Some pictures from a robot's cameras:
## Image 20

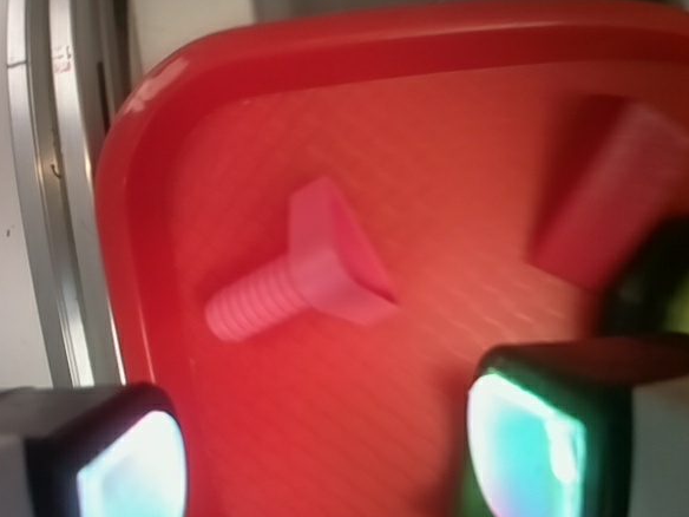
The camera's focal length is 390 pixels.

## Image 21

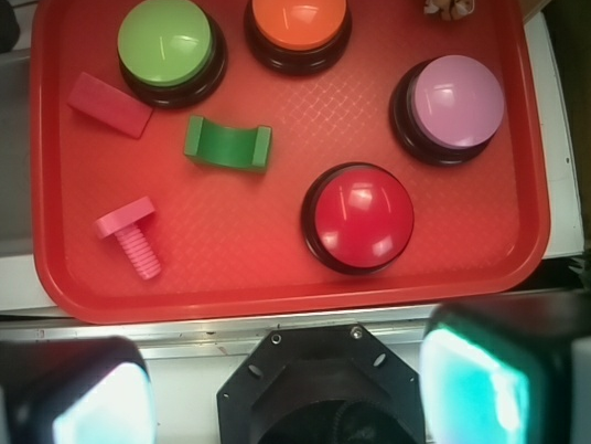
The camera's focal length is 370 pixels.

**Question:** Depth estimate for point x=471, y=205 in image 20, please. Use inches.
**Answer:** That's 5.4 in.

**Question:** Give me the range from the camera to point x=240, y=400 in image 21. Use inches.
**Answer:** Approximately 10.2 in.

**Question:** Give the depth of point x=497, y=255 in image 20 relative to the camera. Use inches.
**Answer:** The depth is 5.5 in.

